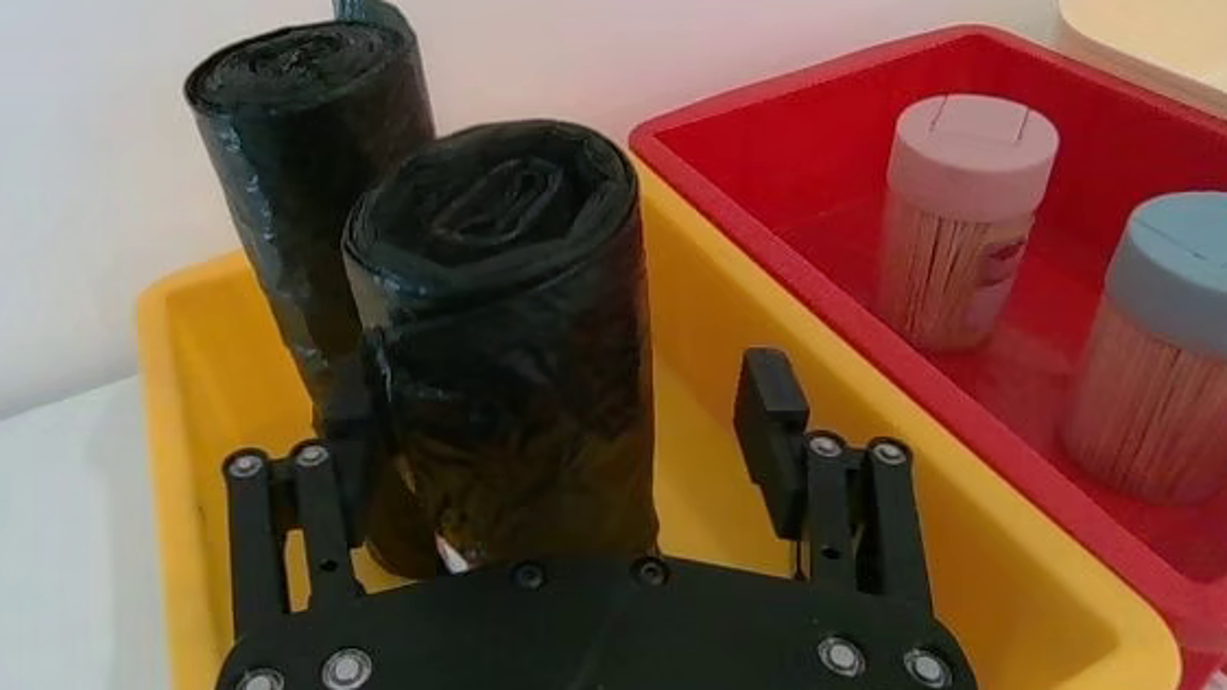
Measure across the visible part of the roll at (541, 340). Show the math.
Physical size ≈ 3.9 cm
Edge pixels: (374, 355), (646, 331)
Size in the image = √((646 − 374)² + (355 − 331)²) = 273 px
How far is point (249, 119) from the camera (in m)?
0.149
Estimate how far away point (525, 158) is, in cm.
12.7
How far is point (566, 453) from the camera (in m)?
0.125
